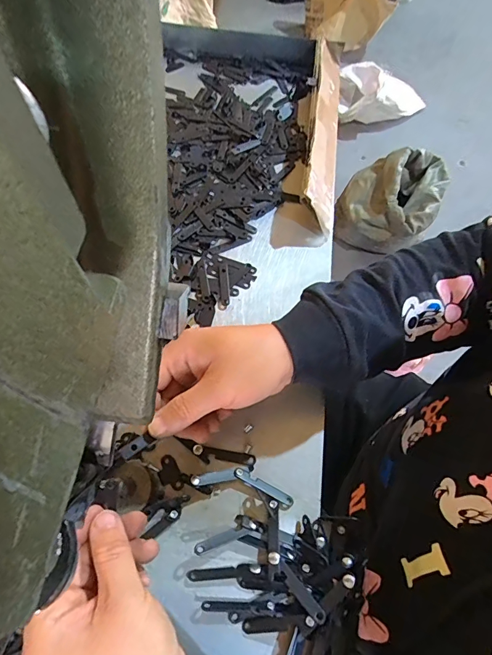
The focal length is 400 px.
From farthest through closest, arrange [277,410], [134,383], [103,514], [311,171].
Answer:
1. [311,171]
2. [277,410]
3. [103,514]
4. [134,383]

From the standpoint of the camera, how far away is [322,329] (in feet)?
0.927

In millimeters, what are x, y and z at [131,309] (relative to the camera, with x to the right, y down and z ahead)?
(-47, -7, 162)

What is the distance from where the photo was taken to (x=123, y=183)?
0.139m

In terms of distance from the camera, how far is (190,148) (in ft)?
1.605

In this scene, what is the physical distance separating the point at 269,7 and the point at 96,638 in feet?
8.414

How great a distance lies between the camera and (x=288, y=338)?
27.8 cm

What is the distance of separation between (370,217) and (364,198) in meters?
0.103

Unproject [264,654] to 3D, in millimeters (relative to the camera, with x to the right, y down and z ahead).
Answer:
(13, 228, 276)

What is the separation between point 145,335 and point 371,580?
0.282 metres

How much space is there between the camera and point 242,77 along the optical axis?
0.560 metres

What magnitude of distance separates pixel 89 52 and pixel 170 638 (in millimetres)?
263

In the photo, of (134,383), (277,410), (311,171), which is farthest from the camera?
(311,171)

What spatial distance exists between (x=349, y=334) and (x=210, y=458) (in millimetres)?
154

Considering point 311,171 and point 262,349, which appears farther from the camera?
point 311,171

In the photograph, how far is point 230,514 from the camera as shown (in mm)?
315

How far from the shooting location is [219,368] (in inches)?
10.38

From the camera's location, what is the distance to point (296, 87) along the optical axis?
1.788 feet

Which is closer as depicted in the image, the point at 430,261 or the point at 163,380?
the point at 163,380

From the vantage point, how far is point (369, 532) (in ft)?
1.216

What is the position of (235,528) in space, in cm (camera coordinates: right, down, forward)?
(-0.8, 15.5, 30.6)

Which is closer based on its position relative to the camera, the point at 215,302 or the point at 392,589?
the point at 392,589

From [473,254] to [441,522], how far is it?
0.202 metres
